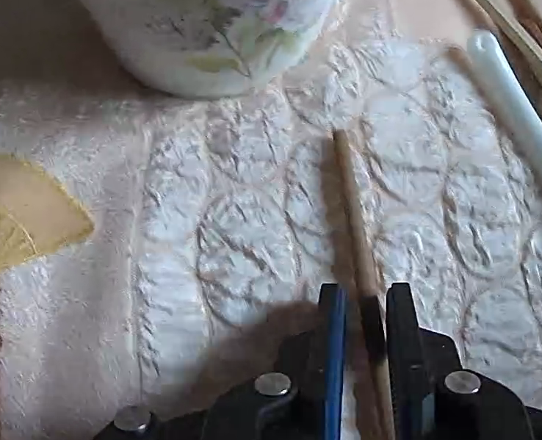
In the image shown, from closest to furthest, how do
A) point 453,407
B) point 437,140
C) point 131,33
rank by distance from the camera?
point 453,407 → point 131,33 → point 437,140

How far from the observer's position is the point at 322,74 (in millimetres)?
155

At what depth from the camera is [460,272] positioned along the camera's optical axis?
0.438ft

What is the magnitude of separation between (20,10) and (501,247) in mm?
213

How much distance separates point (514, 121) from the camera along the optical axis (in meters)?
0.152

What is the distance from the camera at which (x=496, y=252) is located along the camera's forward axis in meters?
0.135

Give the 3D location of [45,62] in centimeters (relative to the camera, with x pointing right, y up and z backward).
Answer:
(-9.1, 5.7, -15.3)

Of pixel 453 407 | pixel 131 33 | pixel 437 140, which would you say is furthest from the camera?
pixel 437 140

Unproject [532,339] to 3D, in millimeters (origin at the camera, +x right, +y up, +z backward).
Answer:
(83, -41, -126)

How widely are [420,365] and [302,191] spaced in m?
0.074

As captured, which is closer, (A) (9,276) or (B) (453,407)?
(B) (453,407)

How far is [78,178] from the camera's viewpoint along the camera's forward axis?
0.460 ft

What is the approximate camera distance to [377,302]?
12.8 centimetres

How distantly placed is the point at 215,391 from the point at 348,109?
10.1cm

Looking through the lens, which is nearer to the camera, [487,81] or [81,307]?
[81,307]

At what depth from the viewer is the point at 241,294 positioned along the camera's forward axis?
131 mm

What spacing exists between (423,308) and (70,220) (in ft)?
0.374

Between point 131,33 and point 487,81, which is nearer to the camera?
point 131,33

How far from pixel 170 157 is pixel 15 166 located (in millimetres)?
58

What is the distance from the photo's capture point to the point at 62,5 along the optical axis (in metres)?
0.160

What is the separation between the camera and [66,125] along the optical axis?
5.73 inches

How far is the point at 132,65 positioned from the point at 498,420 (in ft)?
0.470

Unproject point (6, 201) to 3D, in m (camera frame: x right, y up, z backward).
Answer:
(-0.091, 0.004, -0.135)
